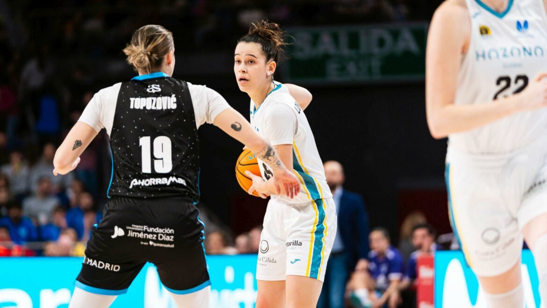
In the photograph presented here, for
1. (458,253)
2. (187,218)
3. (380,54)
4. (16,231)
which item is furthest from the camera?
(380,54)

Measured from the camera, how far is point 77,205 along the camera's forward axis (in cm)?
2130

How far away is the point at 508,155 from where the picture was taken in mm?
6122

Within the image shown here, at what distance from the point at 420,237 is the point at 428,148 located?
40.0 feet

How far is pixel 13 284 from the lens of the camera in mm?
12733

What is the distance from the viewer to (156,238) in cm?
721

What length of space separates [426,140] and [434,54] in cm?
2270

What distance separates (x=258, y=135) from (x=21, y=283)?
589 centimetres

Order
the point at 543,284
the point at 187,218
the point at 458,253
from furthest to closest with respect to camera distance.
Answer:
the point at 458,253 > the point at 187,218 > the point at 543,284

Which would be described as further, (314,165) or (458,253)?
(458,253)

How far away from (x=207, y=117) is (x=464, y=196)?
1.66 m

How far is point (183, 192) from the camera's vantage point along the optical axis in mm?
7338

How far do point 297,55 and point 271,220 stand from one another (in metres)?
17.1

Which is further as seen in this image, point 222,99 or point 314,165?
point 314,165

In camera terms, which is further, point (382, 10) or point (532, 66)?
point (382, 10)

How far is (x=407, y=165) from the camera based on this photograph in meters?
28.7

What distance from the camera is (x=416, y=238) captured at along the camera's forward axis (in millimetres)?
16465

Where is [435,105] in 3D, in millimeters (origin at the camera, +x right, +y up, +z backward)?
(669, 202, -5964)

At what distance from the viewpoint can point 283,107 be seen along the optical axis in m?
8.39

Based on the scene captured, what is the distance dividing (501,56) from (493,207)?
25.6 inches

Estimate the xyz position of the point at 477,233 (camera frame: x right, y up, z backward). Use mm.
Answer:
(887, -347, -6259)

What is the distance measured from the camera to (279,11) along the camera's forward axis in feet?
88.8

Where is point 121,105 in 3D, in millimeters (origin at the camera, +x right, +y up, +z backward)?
(-779, 250, -7364)
